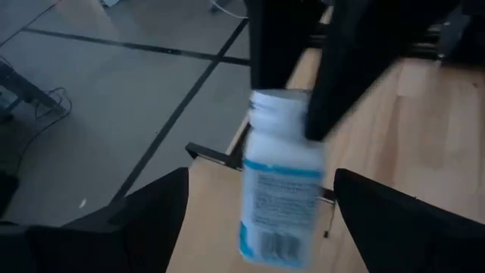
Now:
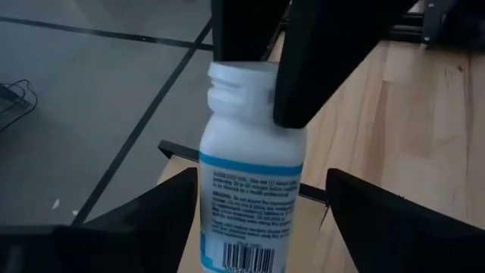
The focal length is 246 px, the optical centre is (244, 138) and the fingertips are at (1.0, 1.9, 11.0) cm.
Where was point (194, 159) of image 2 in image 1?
[218, 161]
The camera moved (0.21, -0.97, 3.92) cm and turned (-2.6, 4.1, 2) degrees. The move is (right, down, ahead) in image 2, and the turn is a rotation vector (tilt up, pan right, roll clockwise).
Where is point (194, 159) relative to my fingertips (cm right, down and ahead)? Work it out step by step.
Same point in image 1: (218, 161)
Lens distortion: small
Without the rotation = (218, 161) rotated by (2.6, -4.1, -2) degrees = (201, 151)
Shift in y = 151 - 159 = -8 px, too small to triangulate
Depth by eye ~ 27.4 cm
Right of the camera = (x - centre x) * depth / focal length = (194 - 244) * 27.4 / 246 = -5.6 cm
Down from the camera = (y - centre y) * depth / focal length = (159 - 138) * 27.4 / 246 = 2.3 cm
Offset = (right, down, depth) - fingertips = (-5.6, 2.3, 27.4) - (1.0, 1.9, 11.0) = (-6.6, 0.4, 16.4) cm
Between the fingers? no
